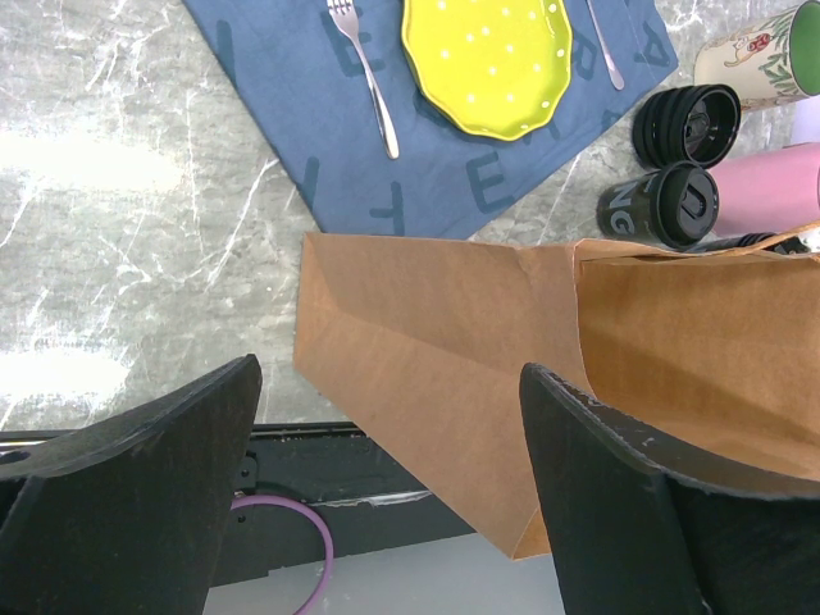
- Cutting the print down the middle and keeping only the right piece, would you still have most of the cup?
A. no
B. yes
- B
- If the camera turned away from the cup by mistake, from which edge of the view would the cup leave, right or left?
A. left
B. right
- B
